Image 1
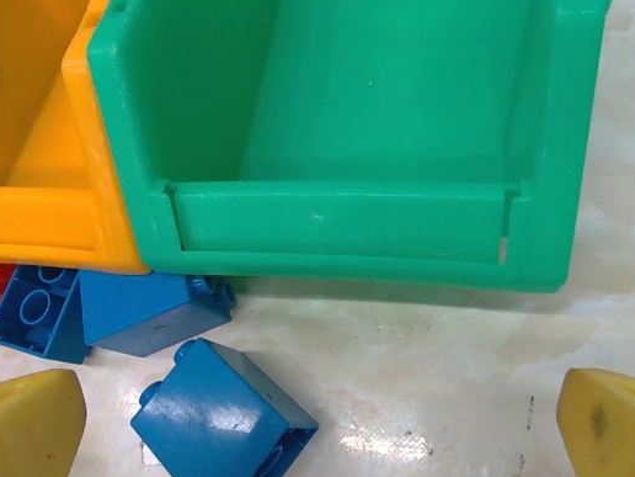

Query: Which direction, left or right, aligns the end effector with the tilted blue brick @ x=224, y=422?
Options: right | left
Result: left
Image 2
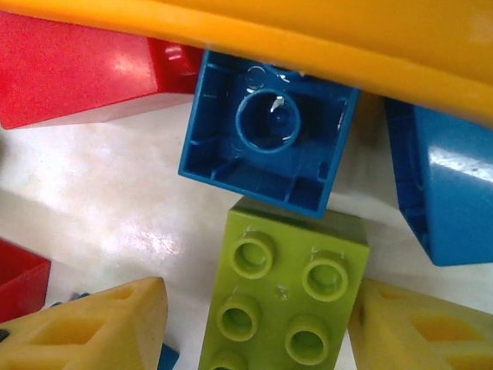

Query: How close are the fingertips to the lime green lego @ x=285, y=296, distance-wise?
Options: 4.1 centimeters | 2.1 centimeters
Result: 2.1 centimeters
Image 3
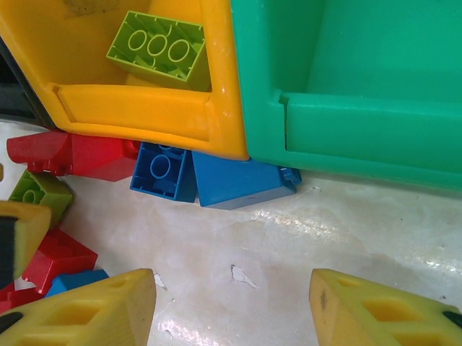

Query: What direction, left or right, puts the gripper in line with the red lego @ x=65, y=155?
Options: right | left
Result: left
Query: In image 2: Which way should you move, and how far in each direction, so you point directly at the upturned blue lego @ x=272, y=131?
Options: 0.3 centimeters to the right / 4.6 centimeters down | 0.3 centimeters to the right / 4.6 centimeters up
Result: 0.3 centimeters to the right / 4.6 centimeters up
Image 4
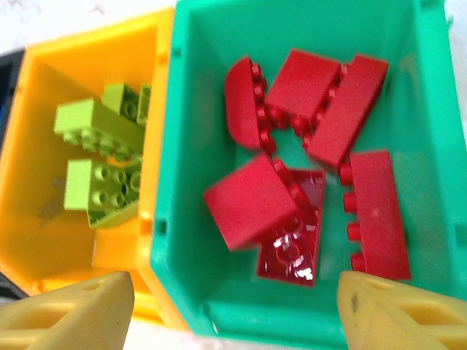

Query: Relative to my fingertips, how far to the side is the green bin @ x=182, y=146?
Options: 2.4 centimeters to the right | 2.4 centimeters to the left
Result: 2.4 centimeters to the left
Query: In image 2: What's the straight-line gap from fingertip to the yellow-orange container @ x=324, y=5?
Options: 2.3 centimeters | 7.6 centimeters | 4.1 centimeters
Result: 7.6 centimeters
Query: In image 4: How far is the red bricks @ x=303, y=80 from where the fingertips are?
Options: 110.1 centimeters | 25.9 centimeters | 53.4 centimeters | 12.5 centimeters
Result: 12.5 centimeters
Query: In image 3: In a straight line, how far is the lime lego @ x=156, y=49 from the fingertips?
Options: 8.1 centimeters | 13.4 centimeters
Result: 13.4 centimeters
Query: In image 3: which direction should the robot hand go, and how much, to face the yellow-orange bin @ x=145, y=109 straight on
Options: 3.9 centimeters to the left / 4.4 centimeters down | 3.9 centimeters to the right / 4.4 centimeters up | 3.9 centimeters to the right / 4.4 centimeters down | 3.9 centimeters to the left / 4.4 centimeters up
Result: 3.9 centimeters to the left / 4.4 centimeters up
